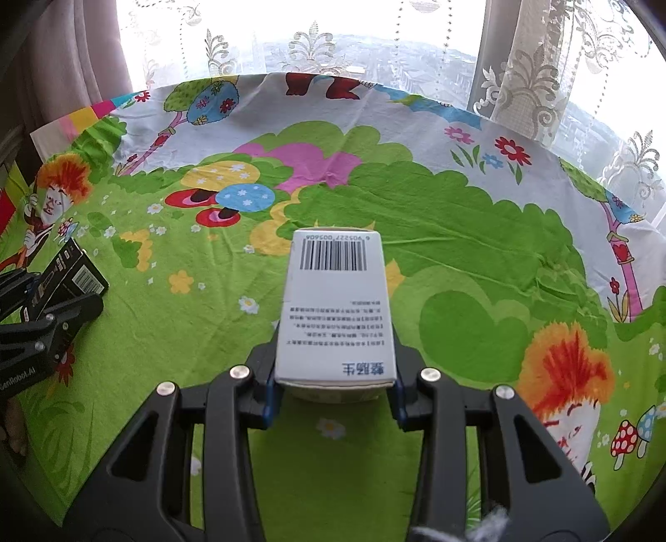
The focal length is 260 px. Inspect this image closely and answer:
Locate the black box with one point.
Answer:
(71, 271)

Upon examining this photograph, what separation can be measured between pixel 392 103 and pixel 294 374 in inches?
10.92

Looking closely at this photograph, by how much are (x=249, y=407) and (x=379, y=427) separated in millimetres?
63

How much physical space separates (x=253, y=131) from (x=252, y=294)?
0.227 metres

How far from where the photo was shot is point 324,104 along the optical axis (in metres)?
0.258

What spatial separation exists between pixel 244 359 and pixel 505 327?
147 mm

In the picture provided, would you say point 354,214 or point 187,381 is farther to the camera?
point 354,214

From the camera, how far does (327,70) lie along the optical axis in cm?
26.6

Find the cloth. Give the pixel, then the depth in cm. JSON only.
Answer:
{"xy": [479, 259], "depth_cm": 15.2}

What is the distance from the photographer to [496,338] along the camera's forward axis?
0.395 ft

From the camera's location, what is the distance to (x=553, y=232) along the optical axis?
15.8cm

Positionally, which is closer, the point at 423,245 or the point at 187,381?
the point at 187,381

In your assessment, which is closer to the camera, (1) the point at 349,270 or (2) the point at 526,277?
(1) the point at 349,270

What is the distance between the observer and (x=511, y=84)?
180 mm

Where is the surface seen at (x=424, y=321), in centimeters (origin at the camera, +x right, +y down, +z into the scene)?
(4.8, 3.3, 13.1)

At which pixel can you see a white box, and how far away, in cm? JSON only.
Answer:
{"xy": [335, 309], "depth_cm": 9.1}

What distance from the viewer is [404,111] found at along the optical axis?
235 millimetres

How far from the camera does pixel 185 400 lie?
65mm

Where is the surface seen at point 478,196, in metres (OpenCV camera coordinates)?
(0.117, -0.053, 0.182)

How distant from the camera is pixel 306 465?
8.5 centimetres
